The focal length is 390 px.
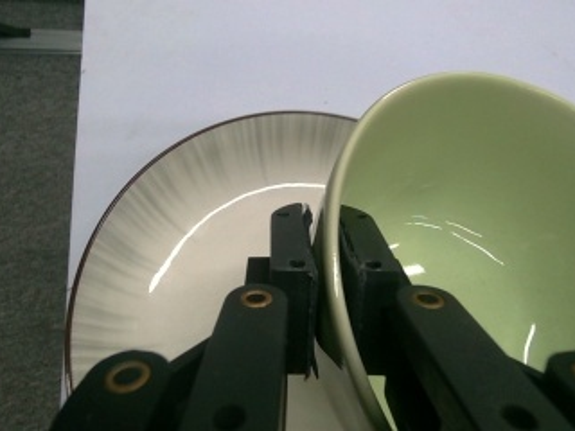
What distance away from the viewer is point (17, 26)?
0.949 meters

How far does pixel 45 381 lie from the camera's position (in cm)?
61.2

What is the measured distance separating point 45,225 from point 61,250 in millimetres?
66

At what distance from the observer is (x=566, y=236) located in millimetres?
131

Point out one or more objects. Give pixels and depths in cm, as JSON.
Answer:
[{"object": "white plate", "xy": [194, 234], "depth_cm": 16.3}, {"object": "pale green bowl", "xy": [491, 223], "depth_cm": 14.7}]

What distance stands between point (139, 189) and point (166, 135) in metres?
0.056

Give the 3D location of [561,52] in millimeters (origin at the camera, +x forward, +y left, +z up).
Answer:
(320, -223, 132)

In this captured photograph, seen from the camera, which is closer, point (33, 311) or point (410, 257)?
point (410, 257)

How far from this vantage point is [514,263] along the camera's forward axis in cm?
14.7

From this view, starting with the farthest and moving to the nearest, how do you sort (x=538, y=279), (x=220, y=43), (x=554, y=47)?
(x=554, y=47)
(x=220, y=43)
(x=538, y=279)

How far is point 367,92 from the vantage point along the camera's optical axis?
0.241 meters

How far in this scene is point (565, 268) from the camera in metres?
0.134

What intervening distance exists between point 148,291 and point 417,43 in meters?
0.251

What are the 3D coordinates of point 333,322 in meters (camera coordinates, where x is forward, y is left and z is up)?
(0.071, -0.008, -0.020)

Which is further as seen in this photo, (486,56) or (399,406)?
(486,56)

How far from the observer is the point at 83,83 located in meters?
0.197

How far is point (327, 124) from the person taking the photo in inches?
7.21

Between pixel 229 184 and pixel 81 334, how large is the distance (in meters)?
0.084
